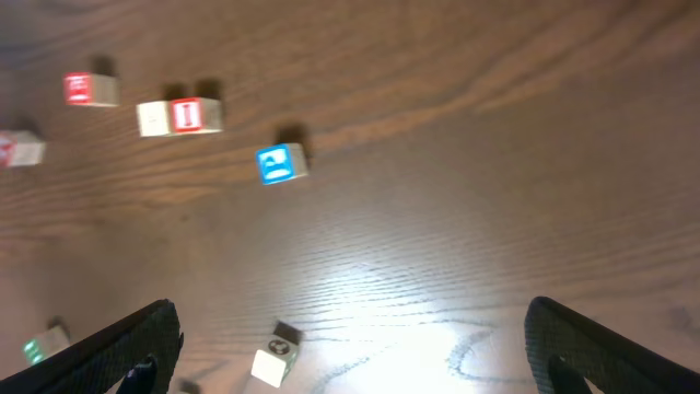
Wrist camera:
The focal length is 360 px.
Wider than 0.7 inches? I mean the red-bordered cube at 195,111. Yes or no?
Yes.
